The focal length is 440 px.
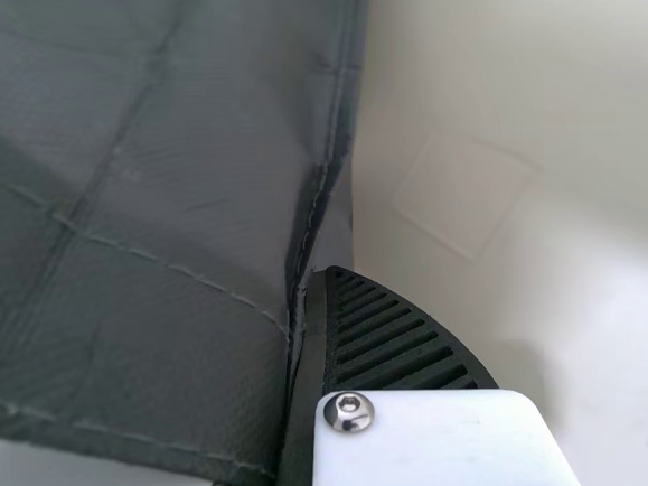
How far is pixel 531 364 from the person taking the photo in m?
0.178

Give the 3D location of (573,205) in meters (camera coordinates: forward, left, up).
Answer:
(0.180, -0.104, 0.016)

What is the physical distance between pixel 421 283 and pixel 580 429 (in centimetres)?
9.0

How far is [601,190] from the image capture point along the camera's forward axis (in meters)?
0.174

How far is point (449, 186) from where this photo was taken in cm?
22.1

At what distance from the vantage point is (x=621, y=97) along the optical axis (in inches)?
6.95

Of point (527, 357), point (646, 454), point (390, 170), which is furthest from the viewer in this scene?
point (390, 170)

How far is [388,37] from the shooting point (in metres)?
0.271

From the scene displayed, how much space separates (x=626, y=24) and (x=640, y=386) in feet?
0.479

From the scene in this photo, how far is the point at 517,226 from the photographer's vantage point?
194 mm

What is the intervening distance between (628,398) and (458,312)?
7.2cm

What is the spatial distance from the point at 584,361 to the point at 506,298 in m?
0.039

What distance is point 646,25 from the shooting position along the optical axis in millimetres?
176

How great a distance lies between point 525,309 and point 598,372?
35 millimetres

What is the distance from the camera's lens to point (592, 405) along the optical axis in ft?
0.527

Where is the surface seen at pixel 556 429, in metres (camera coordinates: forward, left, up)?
(0.167, -0.090, -0.072)

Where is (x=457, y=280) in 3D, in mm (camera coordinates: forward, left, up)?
(208, -63, -18)

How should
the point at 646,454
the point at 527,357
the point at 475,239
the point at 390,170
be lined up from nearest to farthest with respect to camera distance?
the point at 646,454, the point at 527,357, the point at 475,239, the point at 390,170

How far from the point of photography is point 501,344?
0.188 m

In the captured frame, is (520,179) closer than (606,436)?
No

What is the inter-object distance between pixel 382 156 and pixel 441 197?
4.9 centimetres

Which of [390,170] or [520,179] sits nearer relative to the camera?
[520,179]

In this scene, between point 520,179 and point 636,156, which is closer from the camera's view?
point 636,156
